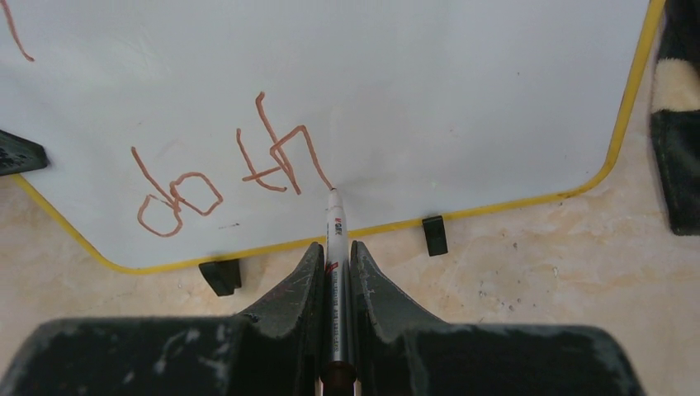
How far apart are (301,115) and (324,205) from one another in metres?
0.065

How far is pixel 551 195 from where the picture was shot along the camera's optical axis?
0.235m

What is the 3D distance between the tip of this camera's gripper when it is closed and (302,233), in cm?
10.1

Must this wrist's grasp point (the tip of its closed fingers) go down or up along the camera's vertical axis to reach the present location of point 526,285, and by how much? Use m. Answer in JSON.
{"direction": "down", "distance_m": 0.038}

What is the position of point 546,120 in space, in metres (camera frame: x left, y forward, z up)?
(-0.110, 0.199, 0.045)

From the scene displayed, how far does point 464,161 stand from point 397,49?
80 mm

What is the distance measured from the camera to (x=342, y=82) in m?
0.179

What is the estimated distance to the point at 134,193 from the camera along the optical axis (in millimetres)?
216

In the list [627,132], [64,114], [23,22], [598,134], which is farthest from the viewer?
[627,132]

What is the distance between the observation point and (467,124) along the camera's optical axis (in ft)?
0.648

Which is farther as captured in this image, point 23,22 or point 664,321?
point 664,321

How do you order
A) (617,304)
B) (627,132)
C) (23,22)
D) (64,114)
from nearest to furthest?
(23,22)
(64,114)
(617,304)
(627,132)

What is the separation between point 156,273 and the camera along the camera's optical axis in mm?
280

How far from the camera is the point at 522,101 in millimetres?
191

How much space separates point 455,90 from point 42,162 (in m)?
0.230

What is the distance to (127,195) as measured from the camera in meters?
0.216

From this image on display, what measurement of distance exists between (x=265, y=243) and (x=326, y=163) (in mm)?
79

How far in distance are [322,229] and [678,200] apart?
0.774 ft

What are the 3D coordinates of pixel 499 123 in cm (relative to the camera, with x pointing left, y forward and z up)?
(-8.3, 19.8, 4.3)

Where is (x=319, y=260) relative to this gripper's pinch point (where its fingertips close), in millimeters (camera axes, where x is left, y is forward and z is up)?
(7, -28, 0)

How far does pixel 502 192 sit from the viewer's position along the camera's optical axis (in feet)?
0.757

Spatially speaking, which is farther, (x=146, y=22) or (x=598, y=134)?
(x=598, y=134)

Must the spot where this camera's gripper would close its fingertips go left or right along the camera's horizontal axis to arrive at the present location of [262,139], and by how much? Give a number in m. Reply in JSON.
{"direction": "left", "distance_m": 0.044}

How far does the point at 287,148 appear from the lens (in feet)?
0.661

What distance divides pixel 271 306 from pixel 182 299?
22.8 cm

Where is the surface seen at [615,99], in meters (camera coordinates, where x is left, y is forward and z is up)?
(-0.146, 0.194, 0.056)

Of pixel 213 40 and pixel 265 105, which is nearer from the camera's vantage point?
pixel 213 40
